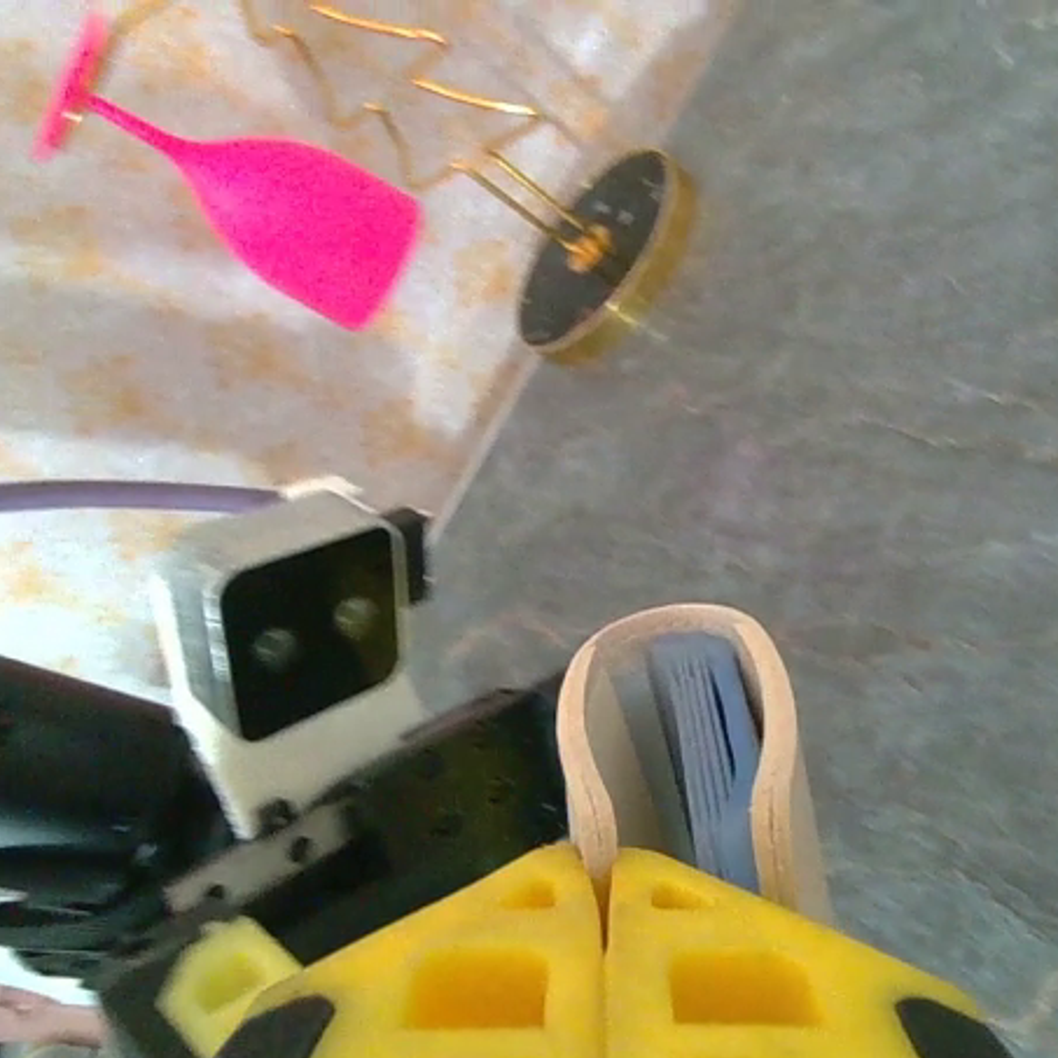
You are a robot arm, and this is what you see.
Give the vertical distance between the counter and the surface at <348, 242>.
About 17.0 cm
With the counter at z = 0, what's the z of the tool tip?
About 21.5 cm
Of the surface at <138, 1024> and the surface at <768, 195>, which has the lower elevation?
The surface at <768, 195>
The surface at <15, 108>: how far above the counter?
About 33.1 cm
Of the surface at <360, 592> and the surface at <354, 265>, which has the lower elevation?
The surface at <354, 265>
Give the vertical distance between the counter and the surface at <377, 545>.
About 20.6 cm
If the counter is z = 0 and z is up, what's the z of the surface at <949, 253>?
About 0.0 cm
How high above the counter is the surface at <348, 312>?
About 14.9 cm
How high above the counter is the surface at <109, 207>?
About 26.6 cm
